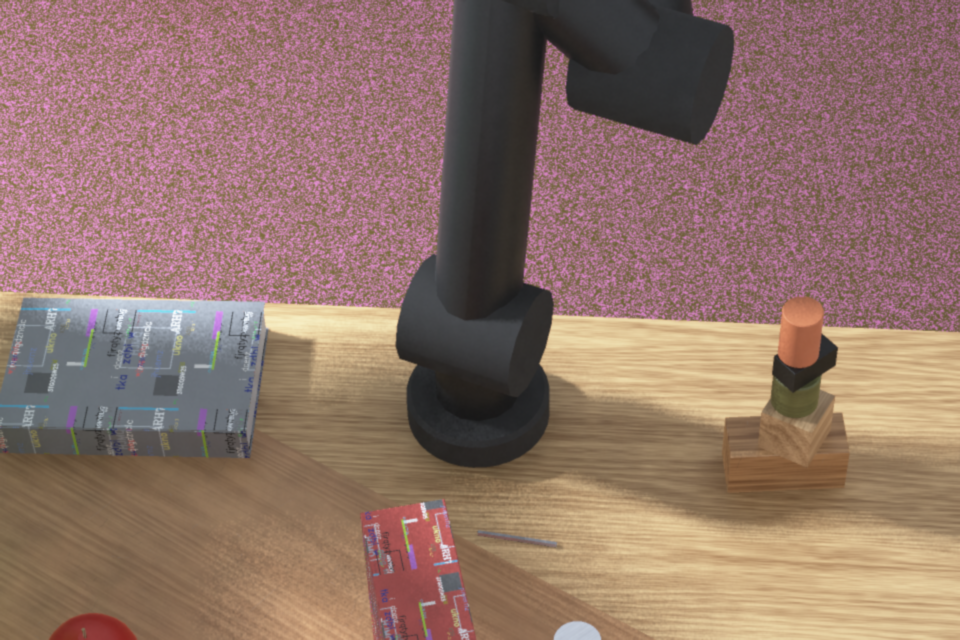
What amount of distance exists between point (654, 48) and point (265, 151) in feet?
5.397

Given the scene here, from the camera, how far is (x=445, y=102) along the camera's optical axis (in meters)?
3.318

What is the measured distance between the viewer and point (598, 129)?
3.272 m

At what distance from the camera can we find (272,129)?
3.289 meters

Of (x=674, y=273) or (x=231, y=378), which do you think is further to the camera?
(x=674, y=273)

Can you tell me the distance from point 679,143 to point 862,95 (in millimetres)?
287

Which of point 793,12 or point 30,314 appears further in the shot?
point 793,12

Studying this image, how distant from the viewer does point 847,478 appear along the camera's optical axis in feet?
6.200

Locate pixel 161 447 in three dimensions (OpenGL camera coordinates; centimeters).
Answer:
(-26.8, -10.7, -191.4)

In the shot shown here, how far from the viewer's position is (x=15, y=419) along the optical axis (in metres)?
1.908

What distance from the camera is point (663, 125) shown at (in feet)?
5.552

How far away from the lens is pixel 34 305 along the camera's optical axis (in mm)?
1994

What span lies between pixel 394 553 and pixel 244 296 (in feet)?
4.983

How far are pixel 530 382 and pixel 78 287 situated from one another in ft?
4.304

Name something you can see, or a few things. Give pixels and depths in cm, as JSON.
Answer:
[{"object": "block", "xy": [796, 431], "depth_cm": 181.4}, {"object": "book", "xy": [133, 378], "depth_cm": 193.5}]

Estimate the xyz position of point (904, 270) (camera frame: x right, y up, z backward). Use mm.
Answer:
(573, 67, -3074)

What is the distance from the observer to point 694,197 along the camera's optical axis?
317.6 cm

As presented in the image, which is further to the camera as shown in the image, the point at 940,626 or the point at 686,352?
the point at 686,352
